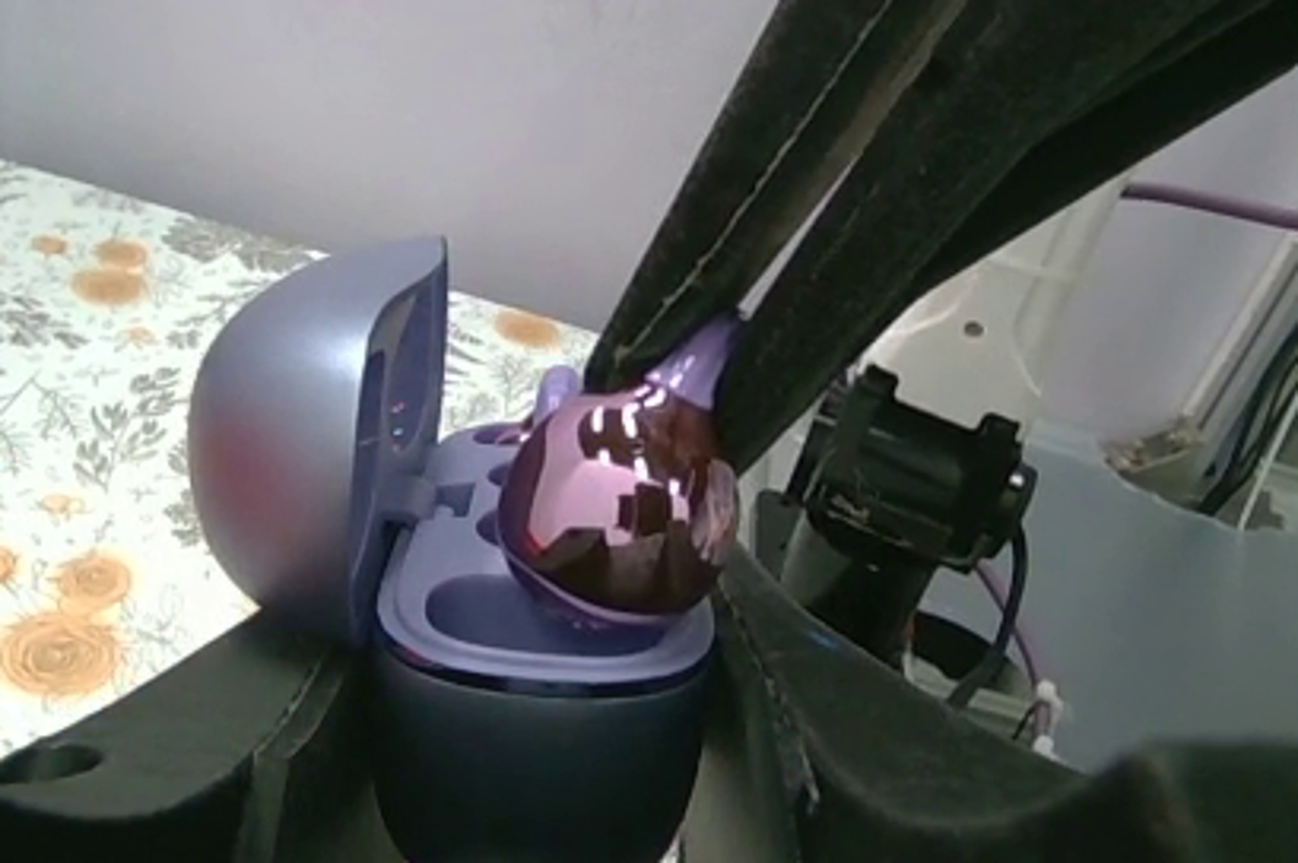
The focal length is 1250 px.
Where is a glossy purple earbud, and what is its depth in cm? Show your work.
Pixel: (623, 493)
Opposite edges: (509, 467), (731, 470)
Span in the image = sqrt((731 - 509)**2 + (470 - 467)**2) = 222 px
Physical span ~ 1.8 cm
Distance = focal length * physical span / span in the image = 1250 * 1.8 / 222 = 10.1 cm
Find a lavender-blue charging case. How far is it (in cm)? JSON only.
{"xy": [537, 740], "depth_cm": 8.9}
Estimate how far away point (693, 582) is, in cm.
9.9
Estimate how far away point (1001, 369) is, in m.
0.442
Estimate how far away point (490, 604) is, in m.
0.098
